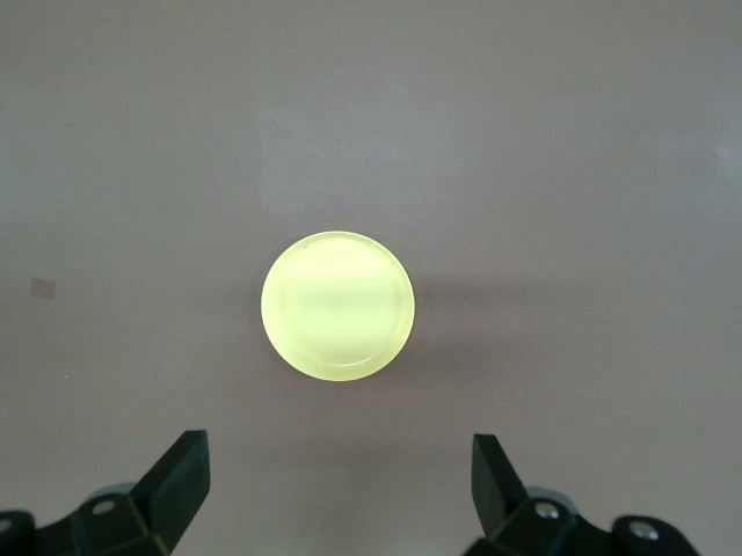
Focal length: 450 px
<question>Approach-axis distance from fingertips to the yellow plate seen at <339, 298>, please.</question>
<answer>roughly 393 millimetres</answer>
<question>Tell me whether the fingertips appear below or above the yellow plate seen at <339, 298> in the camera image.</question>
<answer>below</answer>
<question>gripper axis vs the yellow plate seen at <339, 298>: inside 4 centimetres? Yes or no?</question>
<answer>yes</answer>
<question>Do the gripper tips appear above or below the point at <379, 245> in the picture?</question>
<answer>below</answer>
